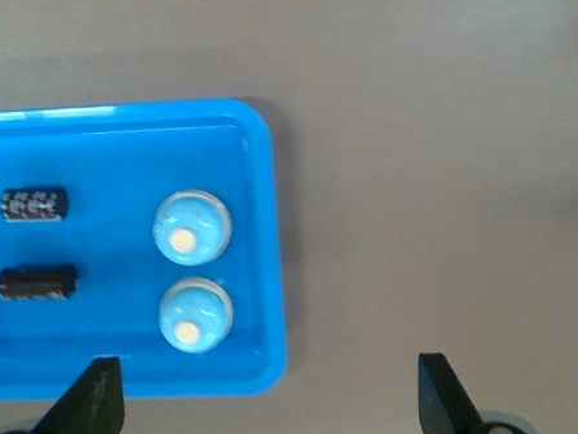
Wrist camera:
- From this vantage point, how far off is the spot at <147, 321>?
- 48.1 centimetres.
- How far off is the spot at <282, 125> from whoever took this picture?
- 42.2 centimetres.
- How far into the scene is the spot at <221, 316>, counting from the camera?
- 44.7 centimetres.
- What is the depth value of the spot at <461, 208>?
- 43.1 centimetres.
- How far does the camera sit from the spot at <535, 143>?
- 41.0 centimetres.
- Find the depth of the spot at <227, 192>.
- 43.9 centimetres.
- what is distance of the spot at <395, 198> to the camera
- 43.3 centimetres.
